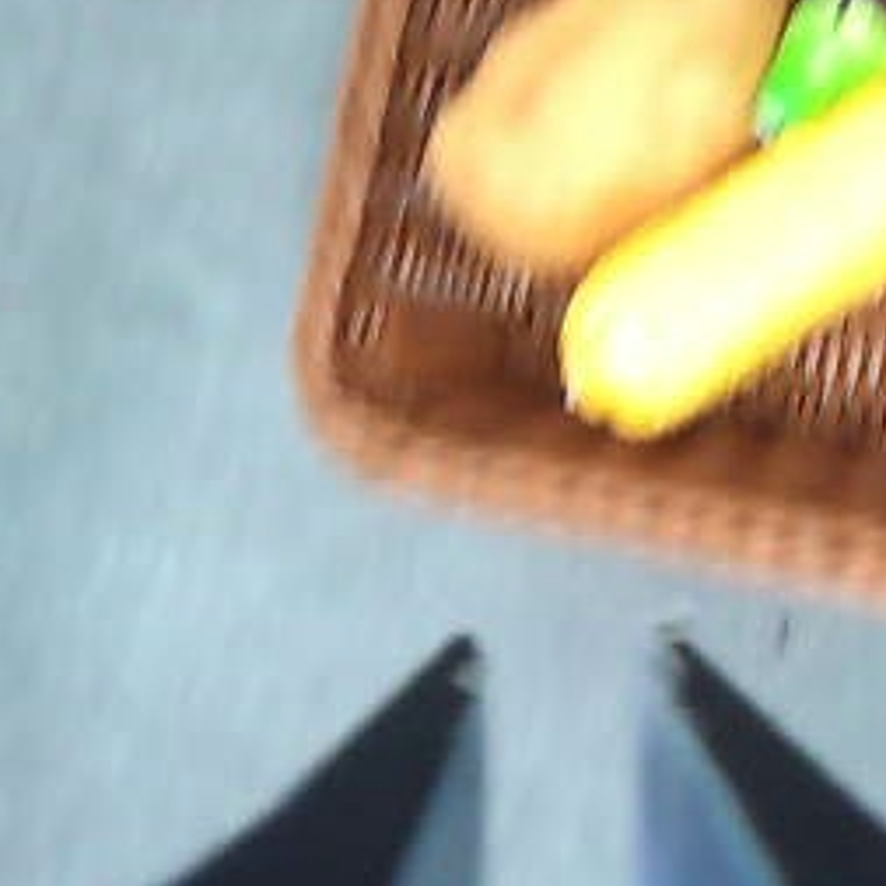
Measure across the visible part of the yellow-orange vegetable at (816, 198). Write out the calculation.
Physical size ≈ 3.9 cm
Edges: (778, 140), (877, 289)
Size in the image = √((877 − 778)² + (289 − 140)²) = 179 px
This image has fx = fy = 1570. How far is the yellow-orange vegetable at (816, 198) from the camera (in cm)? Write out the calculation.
Distance = focal length × physical size ÷ size in the image = 1570 × 3.9 ÷ 179 = 34.2 cm
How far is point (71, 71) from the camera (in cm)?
46.8
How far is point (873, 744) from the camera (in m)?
0.37
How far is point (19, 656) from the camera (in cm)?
44.7
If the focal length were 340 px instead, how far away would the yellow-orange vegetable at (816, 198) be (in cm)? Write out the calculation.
Distance = focal length × physical size ÷ size in the image = 340 × 3.9 ÷ 179 = 7.4 cm
